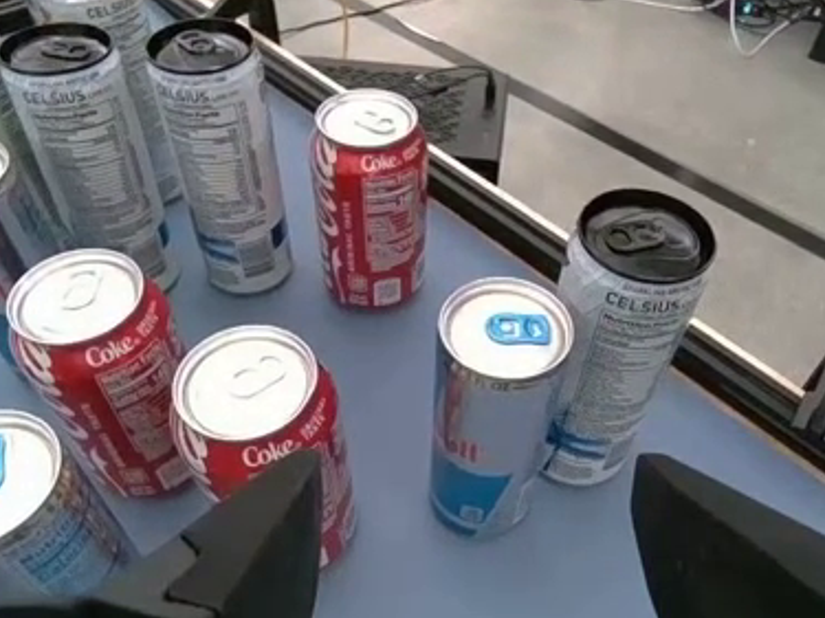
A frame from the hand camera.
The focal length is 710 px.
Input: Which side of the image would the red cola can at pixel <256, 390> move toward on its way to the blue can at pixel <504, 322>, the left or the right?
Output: right
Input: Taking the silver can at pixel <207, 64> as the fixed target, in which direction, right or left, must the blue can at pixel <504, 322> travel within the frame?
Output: left
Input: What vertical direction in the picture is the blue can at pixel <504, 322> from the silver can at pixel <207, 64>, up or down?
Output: down
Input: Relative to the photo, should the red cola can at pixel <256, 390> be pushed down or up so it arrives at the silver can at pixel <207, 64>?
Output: up
